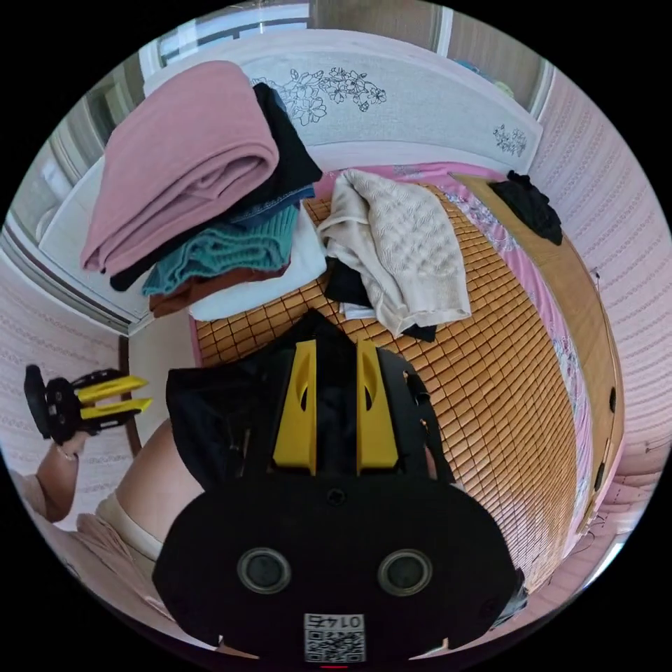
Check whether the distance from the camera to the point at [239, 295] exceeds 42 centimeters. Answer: No.
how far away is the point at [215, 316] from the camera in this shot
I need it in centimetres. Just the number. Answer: 31.8
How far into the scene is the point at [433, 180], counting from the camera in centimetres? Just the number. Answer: 55.0
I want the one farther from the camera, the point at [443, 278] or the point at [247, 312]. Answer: point at [247, 312]
